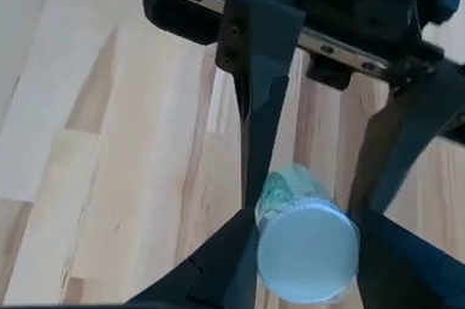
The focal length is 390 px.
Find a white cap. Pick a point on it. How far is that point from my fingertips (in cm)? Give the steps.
Where the fingertips would meet: pixel (307, 224), depth: about 10.9 cm
White cap: pixel (308, 238), depth: about 9.5 cm
Ahead = object depth - fingertip depth = 9.5 - 10.9 = -1.4 cm
Right of the fingertips: about -0.1 cm
Down from the fingertips: about 0.1 cm
Distance = sqrt(ahead^2 + right^2 + down^2) = sqrt((-1.4)^2 + (-0.1)^2 + 0.1^2) = 1.4 cm
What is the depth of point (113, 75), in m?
0.37
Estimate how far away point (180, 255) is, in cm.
33.8
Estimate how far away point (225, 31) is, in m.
0.16
